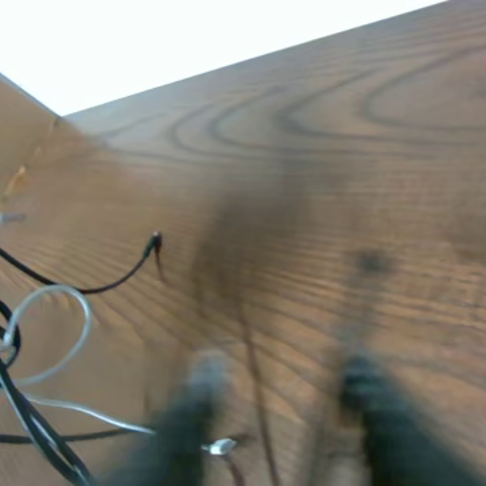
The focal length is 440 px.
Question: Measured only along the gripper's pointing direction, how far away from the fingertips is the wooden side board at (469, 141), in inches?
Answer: approximately 8.4 in

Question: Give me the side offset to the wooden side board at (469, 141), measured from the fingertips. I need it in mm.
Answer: right by 125 mm

